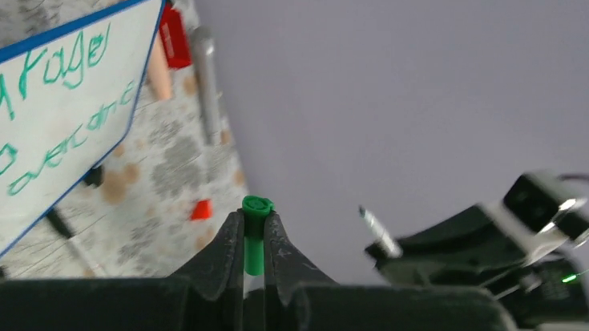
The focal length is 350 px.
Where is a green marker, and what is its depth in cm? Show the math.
Position in the image: (257, 206)
Opposite edges: (258, 197), (258, 275)
Apparent span = 275 − 197 = 78 px
Physical span ≈ 3.1 cm
Depth = focal length × physical span / apparent span = 350 × 3.1 / 78 = 13.9 cm
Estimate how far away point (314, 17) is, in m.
0.69
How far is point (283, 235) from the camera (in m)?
0.11
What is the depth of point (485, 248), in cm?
28.1
